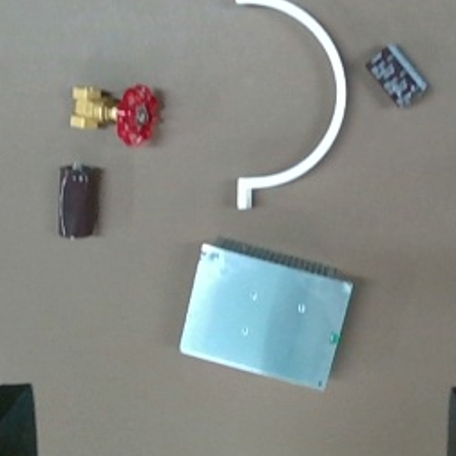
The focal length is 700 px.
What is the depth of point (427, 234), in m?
0.61
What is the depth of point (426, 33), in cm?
58.6
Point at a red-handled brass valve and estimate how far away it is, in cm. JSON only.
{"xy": [133, 113], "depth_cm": 57.6}
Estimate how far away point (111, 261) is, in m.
0.64
